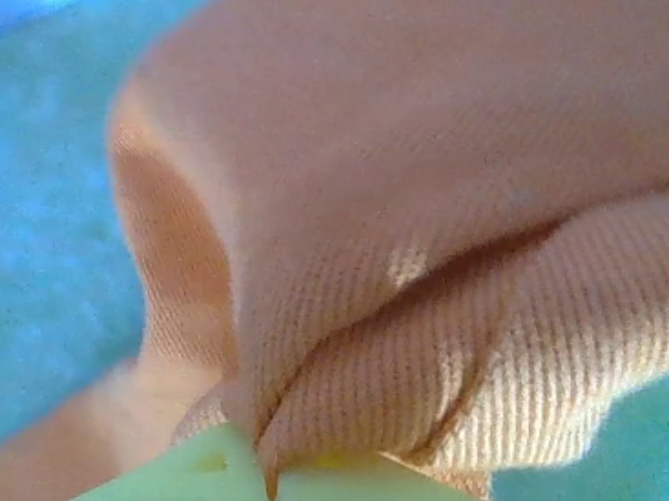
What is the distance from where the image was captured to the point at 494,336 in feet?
0.284

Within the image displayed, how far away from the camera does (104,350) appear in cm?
37.8

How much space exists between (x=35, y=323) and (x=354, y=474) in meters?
0.366

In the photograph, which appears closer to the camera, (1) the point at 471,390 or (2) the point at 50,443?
(1) the point at 471,390

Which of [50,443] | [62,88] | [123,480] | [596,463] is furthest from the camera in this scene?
[62,88]

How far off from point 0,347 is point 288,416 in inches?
14.76

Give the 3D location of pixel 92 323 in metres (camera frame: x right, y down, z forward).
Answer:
(-0.134, 0.040, 0.385)

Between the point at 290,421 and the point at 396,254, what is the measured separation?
24 millimetres

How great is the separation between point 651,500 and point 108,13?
0.391 m

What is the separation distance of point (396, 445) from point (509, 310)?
0.021m

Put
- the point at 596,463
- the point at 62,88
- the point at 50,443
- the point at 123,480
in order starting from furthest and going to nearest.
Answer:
the point at 62,88
the point at 50,443
the point at 596,463
the point at 123,480

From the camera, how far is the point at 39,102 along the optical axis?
44.3 cm

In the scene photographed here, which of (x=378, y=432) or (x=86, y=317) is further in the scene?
(x=86, y=317)

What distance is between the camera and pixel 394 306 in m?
0.090

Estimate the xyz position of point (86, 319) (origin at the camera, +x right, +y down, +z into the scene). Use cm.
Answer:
(-13.8, 3.9, 38.7)

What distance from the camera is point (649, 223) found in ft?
0.309

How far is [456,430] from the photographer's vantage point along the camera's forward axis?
0.086 meters

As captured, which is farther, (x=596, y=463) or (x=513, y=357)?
(x=596, y=463)

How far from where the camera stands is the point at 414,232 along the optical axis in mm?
91

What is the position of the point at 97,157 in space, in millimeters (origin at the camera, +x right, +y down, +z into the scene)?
(-143, -56, 413)

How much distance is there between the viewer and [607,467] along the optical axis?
284 millimetres

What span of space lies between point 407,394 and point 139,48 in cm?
38.8

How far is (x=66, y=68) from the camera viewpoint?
441mm
